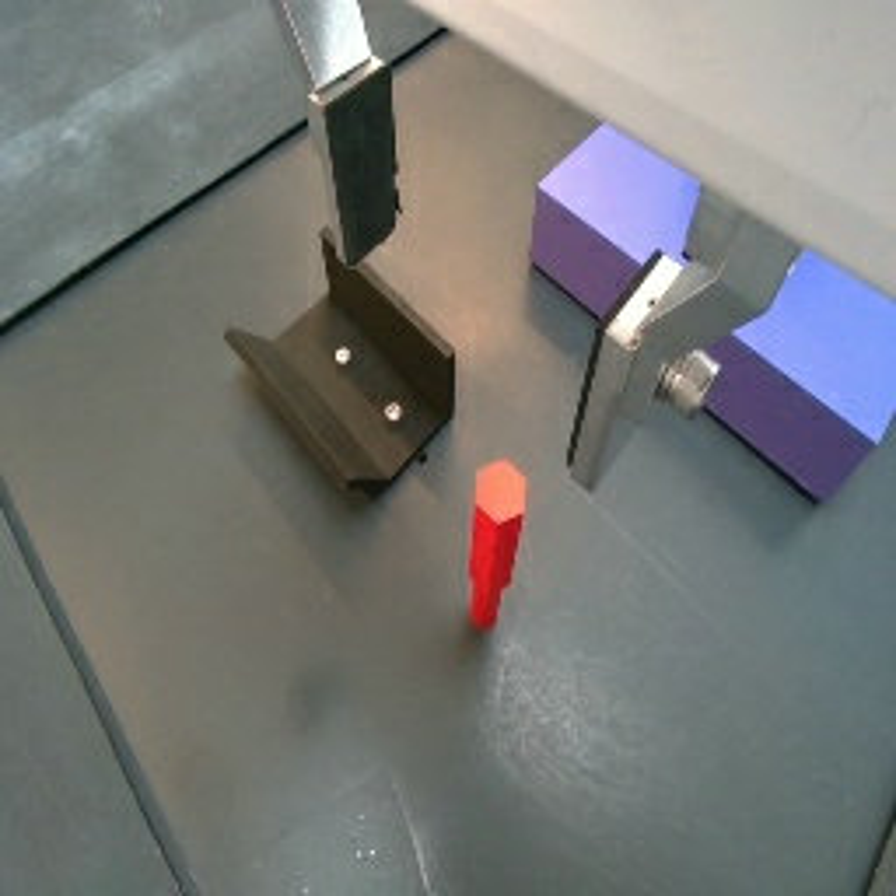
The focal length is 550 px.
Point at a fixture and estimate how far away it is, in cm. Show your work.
Pixel: (355, 386)
Endpoints: (294, 318), (425, 444)
Span in the image = sqrt((425 - 294)**2 + (444 - 318)**2) = 182 px
Physical span ~ 12.2 cm
Distance from the camera = focal length * physical span / span in the image = 550 * 12.2 / 182 = 36.9 cm
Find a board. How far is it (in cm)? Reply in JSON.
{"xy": [624, 218], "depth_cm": 35.8}
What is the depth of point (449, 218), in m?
0.439
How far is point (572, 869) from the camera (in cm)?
25.0
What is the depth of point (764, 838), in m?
0.255
